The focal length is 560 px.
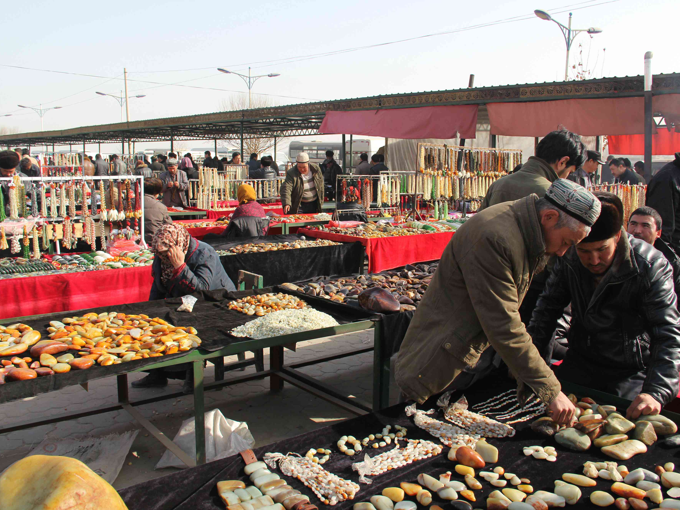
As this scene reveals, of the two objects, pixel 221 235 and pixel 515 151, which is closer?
pixel 221 235

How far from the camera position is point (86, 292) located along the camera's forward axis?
4.64 metres

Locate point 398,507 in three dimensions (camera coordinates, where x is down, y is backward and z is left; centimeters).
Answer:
(70, -153, -16)

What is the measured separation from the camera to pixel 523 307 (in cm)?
314

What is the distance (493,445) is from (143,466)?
83.1 inches

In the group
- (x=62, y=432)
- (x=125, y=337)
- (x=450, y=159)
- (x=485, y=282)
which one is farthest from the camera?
(x=450, y=159)

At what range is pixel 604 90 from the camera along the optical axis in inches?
290

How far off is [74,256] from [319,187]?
4.35 m

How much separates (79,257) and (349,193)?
13.1 feet

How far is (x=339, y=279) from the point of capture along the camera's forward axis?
4720 mm

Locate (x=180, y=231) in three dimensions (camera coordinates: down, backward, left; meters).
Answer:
(-0.15, -3.67, 1.04)

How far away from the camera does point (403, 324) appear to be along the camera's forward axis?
11.5ft

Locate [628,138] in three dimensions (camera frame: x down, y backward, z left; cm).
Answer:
(-241, -1137, -595)

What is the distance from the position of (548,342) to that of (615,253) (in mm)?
560

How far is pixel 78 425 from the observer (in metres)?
3.68

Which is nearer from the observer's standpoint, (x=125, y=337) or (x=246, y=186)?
(x=125, y=337)

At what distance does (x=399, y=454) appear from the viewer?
1.83 m

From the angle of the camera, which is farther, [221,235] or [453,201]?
[453,201]

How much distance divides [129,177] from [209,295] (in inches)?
86.2

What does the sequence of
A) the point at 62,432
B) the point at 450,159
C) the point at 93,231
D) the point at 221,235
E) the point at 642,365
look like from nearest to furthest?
the point at 642,365, the point at 62,432, the point at 93,231, the point at 221,235, the point at 450,159

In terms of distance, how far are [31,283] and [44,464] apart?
3580mm

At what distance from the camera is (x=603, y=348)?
7.92 feet

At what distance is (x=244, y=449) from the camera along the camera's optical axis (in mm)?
3054
